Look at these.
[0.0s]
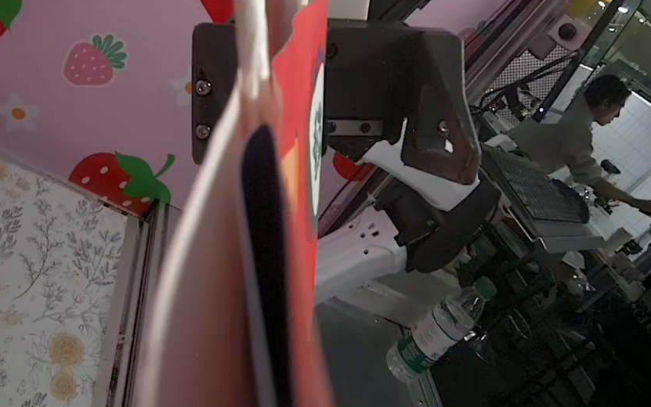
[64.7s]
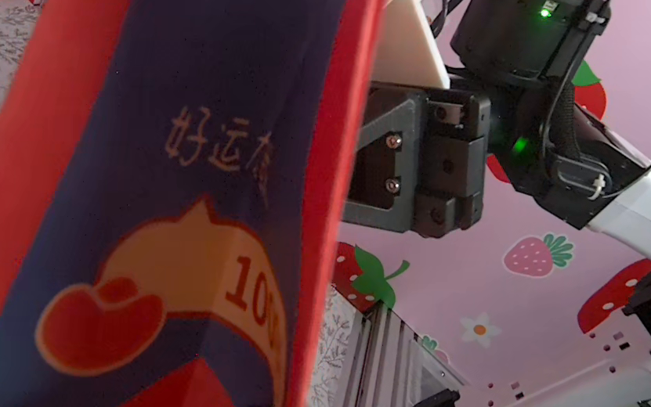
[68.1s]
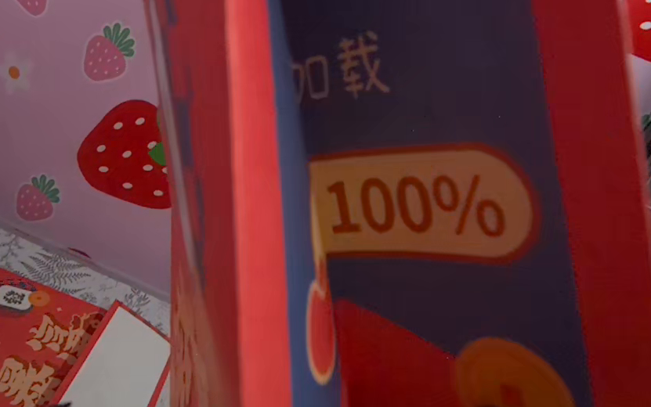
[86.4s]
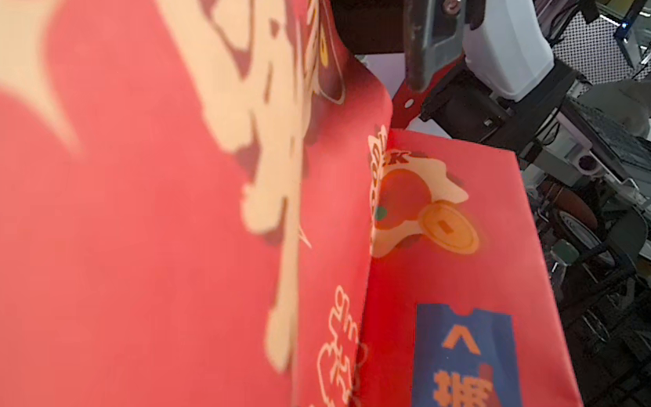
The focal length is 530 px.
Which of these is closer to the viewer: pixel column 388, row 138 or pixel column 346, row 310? pixel column 346, row 310
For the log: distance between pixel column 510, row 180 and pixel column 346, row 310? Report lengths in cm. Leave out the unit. 8.2
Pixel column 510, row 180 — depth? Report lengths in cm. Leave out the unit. 17.9
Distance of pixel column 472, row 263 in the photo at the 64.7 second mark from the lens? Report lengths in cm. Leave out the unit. 81.6
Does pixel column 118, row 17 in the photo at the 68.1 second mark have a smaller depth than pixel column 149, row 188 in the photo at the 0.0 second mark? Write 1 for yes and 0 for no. 1
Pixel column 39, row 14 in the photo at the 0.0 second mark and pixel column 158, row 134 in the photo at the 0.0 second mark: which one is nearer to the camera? pixel column 39, row 14 in the photo at the 0.0 second mark
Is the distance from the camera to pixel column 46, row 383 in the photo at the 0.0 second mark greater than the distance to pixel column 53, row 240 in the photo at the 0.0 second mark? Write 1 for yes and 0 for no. 0
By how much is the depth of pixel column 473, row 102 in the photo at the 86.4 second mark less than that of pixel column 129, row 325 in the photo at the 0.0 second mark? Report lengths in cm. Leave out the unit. 10.2
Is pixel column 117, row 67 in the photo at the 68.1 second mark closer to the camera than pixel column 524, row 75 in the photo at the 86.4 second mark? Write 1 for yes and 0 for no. 0
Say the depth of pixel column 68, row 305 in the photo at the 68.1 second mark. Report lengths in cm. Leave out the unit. 69.1
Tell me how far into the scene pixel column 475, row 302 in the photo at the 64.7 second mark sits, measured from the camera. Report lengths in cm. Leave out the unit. 84.3
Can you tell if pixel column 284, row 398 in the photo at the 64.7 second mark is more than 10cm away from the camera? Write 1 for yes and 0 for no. 0
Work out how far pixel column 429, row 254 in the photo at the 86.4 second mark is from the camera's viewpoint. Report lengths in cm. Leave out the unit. 15.2
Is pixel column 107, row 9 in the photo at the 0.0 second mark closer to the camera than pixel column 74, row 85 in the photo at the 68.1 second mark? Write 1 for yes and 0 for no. 1
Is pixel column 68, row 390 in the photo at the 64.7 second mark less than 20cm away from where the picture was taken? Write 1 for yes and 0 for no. 1
